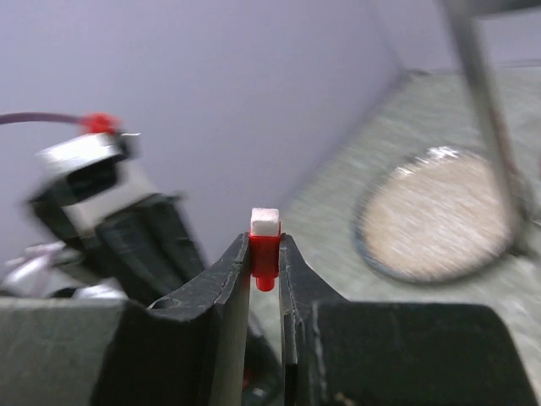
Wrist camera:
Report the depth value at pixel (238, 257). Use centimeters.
11.1 cm
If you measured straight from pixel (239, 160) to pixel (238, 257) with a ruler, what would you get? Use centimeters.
68.9 cm
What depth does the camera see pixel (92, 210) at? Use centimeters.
24.3 cm
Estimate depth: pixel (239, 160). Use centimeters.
78.7 cm
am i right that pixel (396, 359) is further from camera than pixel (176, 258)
no
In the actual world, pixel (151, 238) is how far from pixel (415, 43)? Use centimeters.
83.1 cm
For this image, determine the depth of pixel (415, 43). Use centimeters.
81.7 cm
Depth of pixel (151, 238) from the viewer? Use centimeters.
24.8 cm
